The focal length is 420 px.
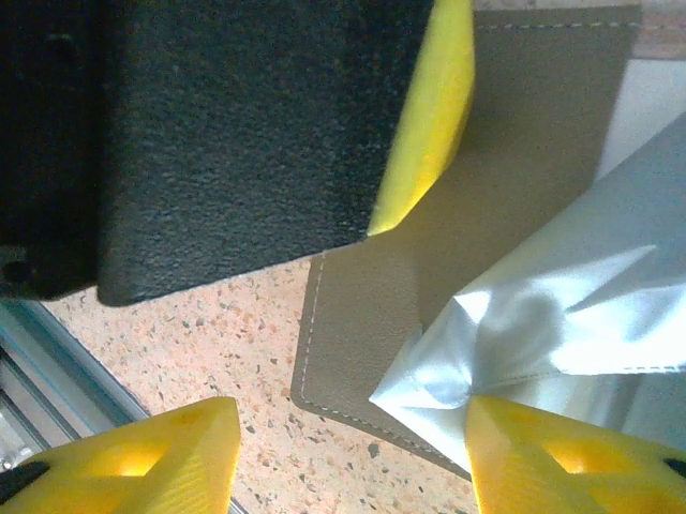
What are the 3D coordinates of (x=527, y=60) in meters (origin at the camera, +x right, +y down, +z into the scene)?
(0.037, -0.041, 0.085)

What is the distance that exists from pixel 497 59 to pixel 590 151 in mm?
27

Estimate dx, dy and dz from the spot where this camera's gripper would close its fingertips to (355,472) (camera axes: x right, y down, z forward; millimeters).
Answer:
(2, 30, 34)

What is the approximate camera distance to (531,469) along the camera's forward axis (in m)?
0.062

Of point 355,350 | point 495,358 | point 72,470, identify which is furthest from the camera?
point 355,350

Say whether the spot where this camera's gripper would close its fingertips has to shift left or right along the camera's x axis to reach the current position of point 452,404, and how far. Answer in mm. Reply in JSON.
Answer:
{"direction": "right", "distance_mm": 25}

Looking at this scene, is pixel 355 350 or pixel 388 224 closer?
pixel 388 224

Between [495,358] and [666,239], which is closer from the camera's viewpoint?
[666,239]

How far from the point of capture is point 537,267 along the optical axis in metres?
0.086

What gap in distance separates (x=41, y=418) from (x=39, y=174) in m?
0.242

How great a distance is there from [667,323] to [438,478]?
0.226 ft

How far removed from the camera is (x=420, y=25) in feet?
0.165

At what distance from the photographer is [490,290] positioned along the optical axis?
0.301ft

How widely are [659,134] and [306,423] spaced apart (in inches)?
4.62

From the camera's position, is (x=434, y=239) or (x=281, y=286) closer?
(x=434, y=239)

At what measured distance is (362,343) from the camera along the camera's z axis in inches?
4.61

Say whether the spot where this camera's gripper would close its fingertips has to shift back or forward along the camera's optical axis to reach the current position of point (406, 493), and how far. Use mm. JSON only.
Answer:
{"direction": "forward", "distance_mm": 27}

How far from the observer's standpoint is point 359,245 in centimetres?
11.2

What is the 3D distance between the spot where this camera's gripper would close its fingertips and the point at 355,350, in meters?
0.028

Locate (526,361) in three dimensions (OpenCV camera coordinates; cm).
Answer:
(4.0, 2.2, 9.2)

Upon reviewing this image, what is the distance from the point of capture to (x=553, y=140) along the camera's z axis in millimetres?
85

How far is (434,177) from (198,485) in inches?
2.68

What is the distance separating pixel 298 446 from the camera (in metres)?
0.137

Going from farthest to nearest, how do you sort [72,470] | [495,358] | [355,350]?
1. [355,350]
2. [495,358]
3. [72,470]

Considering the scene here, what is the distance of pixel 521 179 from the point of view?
90 millimetres

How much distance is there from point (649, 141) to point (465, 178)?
0.113ft

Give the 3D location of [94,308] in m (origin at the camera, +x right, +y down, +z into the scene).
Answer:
(-0.108, 0.021, 0.180)
